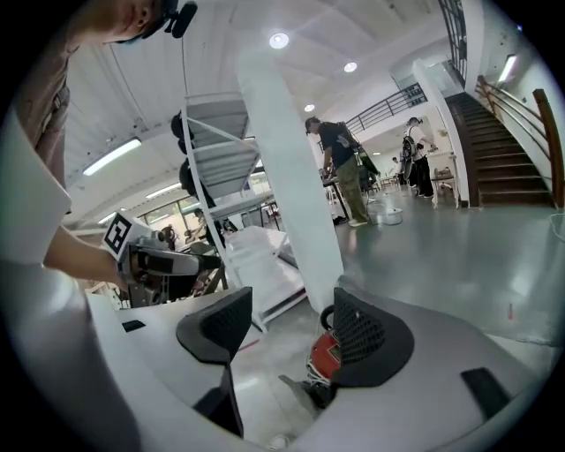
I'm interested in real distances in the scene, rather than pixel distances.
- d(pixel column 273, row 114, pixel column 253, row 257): 93.8 cm
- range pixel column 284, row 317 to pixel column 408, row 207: 234.0 cm
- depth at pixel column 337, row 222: 224.8 cm
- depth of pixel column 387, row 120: 357.8 cm
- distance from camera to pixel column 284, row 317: 99.7 cm
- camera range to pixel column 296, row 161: 72.3 cm
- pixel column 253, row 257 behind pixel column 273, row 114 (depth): 26.4 cm
